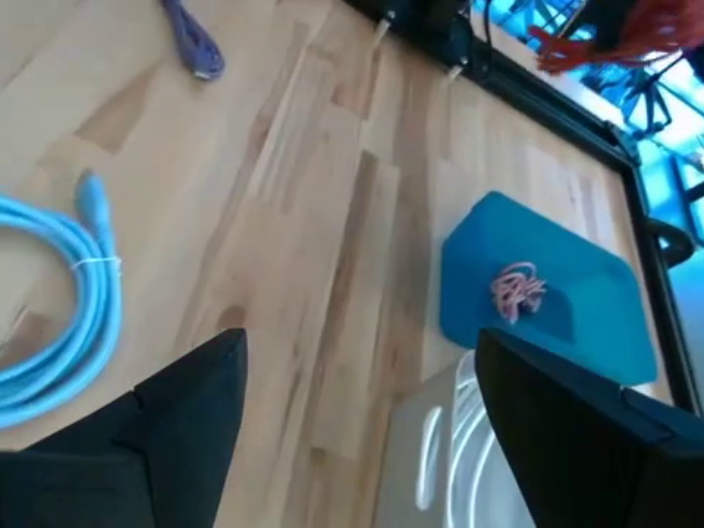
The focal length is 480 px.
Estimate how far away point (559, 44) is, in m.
0.305
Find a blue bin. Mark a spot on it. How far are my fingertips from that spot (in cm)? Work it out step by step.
Where the fingertips would meet: pixel (370, 346), depth ≈ 10.9 cm
Blue bin: pixel (587, 324), depth ≈ 46.2 cm
Ahead = object depth - fingertip depth = 46.2 - 10.9 = 35.3 cm
Right of the fingertips ≈ 24.6 cm
Down from the fingertips ≈ 4.0 cm
Straight-line distance = √(ahead² + right² + down²) = √(35.3² + 24.6² + 4.0²) = 43.2 cm
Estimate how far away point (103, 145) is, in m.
0.332
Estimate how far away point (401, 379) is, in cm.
35.8
